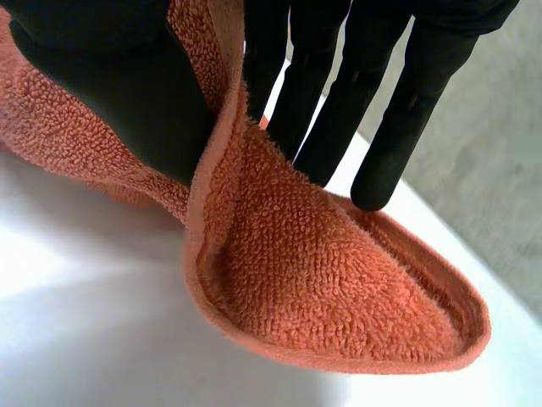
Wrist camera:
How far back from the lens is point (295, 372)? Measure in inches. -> 7.9 inches.
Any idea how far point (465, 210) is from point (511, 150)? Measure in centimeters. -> 12.7 centimeters.
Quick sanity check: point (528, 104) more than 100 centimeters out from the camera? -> No.
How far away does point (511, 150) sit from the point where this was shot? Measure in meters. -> 0.573 meters.
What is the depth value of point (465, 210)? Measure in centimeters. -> 62.2 centimeters.
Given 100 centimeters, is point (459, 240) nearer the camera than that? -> Yes.
